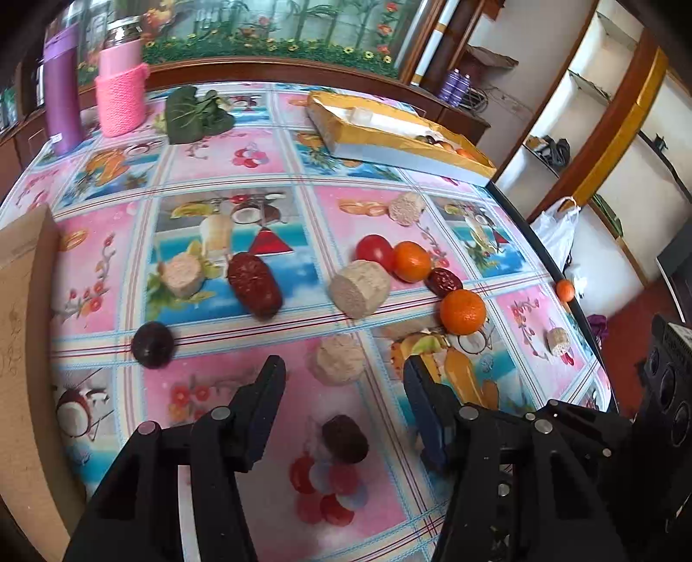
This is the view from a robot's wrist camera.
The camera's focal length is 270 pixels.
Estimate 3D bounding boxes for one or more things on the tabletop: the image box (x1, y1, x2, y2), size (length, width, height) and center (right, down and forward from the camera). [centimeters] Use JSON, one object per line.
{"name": "dark purple grape", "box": [131, 322, 174, 369], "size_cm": [2.5, 2.1, 1.8], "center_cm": [-10.5, 3.6, 11.5]}
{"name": "dried red date", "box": [227, 252, 283, 320], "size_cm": [4.2, 2.2, 2.3], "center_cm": [-5.6, 0.6, 15.3]}

